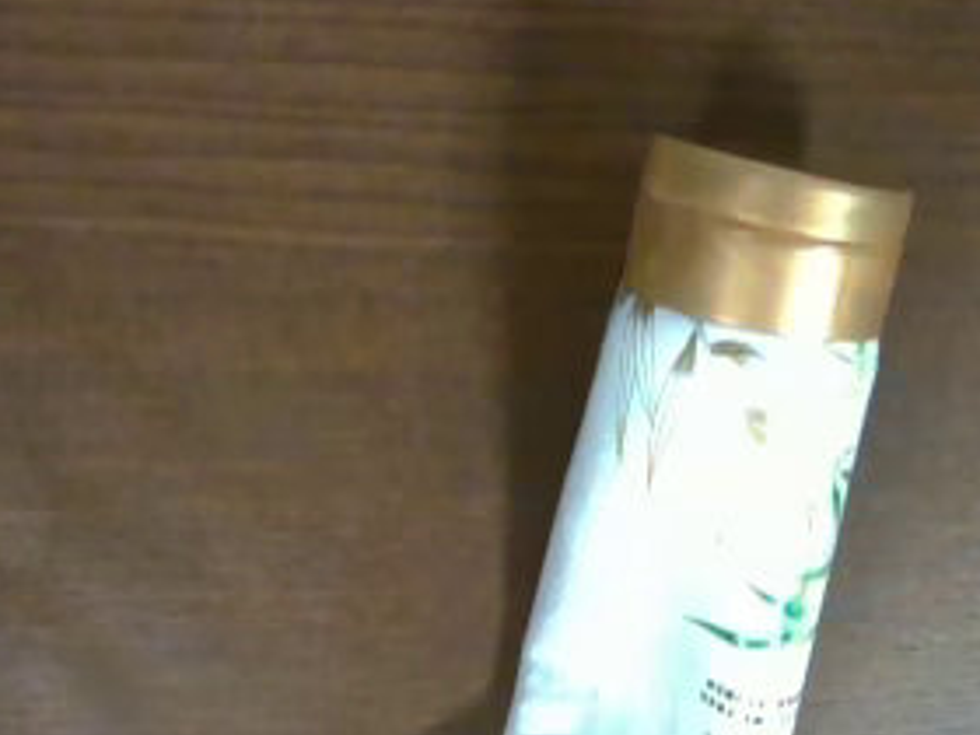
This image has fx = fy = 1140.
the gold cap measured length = 4 centimeters
